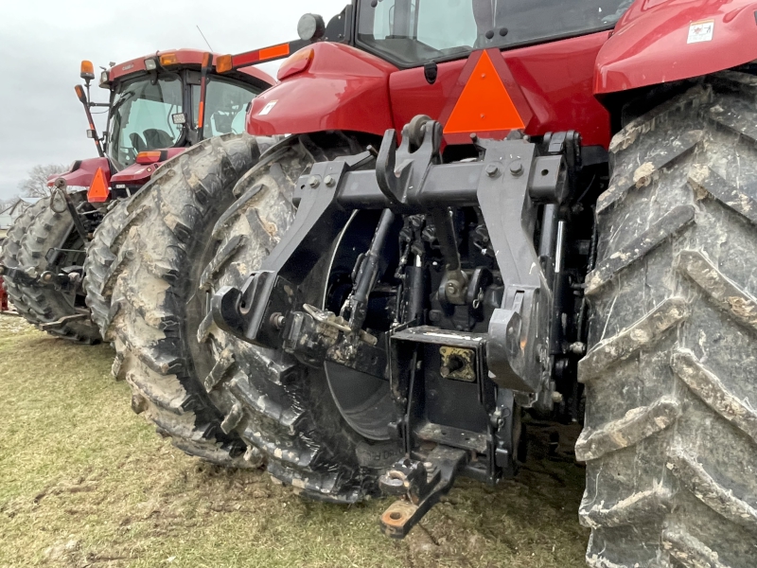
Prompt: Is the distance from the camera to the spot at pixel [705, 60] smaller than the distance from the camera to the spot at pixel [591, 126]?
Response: yes

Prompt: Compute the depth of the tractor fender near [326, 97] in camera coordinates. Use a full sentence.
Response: The scene depth at the tractor fender near [326, 97] is 11 feet.

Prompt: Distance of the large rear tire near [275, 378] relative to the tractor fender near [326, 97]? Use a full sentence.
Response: The straight-line distance between the tractor fender near [326, 97] and the large rear tire near [275, 378] is 4 feet.

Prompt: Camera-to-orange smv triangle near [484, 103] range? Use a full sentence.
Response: The orange smv triangle near [484, 103] has a depth from the camera of 11 feet.

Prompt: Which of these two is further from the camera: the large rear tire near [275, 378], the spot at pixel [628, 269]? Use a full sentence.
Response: Between the spot at pixel [628, 269] and the large rear tire near [275, 378], the one that lies farther from the camera is the large rear tire near [275, 378].

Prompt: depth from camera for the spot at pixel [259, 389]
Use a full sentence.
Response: The distance from the camera to the spot at pixel [259, 389] is 10 feet.

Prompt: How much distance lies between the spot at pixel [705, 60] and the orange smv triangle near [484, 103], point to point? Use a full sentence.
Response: A straight line from the spot at pixel [705, 60] to the orange smv triangle near [484, 103] would be 3 feet long.

